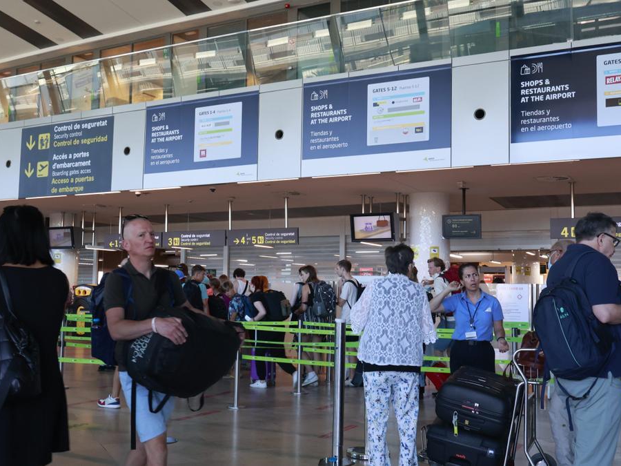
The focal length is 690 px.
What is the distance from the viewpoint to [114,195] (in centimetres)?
1413

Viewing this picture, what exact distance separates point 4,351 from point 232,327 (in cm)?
112

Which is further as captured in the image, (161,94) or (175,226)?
(175,226)

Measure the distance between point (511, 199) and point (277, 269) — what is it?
6.46 meters

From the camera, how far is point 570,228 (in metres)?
11.1

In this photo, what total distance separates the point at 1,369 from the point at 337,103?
9.22 meters

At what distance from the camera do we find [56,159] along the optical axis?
14.0m

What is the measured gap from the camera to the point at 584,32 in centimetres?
975

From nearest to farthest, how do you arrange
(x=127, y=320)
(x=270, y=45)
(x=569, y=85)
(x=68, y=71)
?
(x=127, y=320) < (x=569, y=85) < (x=270, y=45) < (x=68, y=71)

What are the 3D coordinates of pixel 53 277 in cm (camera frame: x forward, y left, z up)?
(283, 107, -18)

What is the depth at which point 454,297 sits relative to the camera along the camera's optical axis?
5566 mm

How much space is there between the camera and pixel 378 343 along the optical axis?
4.29m

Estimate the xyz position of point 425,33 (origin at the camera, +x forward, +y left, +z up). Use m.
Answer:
(10.72, -1.76, 3.06)

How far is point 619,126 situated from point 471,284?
5177mm

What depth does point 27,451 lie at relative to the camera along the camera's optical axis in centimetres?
270

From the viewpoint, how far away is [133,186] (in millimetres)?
13139

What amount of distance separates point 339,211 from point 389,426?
10.4 m

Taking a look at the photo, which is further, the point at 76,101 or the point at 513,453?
the point at 76,101

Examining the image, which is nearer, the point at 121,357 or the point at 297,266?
the point at 121,357

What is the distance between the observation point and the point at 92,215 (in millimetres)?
17234

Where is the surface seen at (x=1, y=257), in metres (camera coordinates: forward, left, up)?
(2.78, 1.27, -0.10)

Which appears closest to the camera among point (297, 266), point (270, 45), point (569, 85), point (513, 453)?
point (513, 453)

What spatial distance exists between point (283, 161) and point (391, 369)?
771cm
